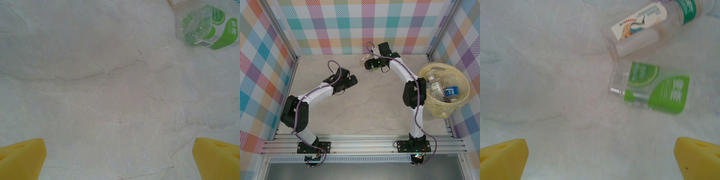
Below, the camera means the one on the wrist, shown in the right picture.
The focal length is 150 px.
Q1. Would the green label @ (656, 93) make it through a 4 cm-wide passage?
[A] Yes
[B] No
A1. [B] No

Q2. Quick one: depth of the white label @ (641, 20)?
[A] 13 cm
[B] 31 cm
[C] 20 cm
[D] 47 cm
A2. [C] 20 cm

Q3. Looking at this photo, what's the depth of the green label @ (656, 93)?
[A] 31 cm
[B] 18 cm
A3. [B] 18 cm

